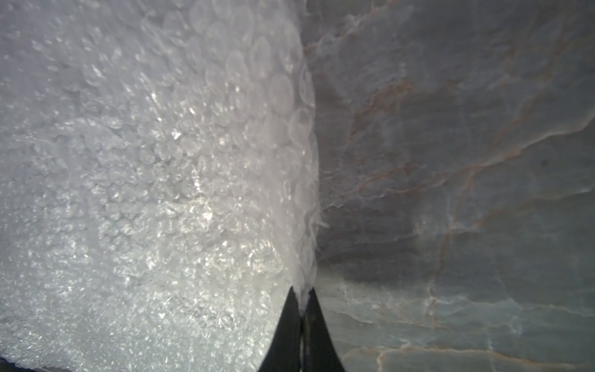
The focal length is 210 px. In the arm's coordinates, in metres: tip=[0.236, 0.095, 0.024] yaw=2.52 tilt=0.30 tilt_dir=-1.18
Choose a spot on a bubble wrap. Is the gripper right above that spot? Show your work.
Bubble wrap: at (160, 152)
Where the gripper would land: (307, 275)
Error right in the image: about -0.072 m
Error up in the image: about 0.058 m
Image right, in the arm's axes = (cos(yaw), sin(yaw)) = (cos(2.52), sin(2.52)) = (-0.813, 0.582)
Image up, in the arm's axes = (-sin(yaw), cos(yaw)) = (-0.582, -0.813)
Move = error right * image right + error up * image up = -0.072 * (-0.813, 0.582) + 0.058 * (-0.582, -0.813) = (0.025, -0.089) m
New position = tip + move = (0.236, 0.095) + (0.025, -0.089) = (0.261, 0.006) m
Length of the move = sqrt(0.025^2 + (-0.089)^2) = 0.092 m
Lined up (within 0.02 m)? 0.092 >= 0.02, so no
